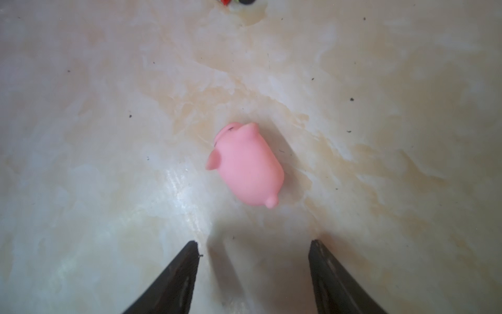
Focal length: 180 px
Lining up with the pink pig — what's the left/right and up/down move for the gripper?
It needs 0.2 in left and 1.8 in up.
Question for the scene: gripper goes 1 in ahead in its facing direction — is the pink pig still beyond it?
Nope
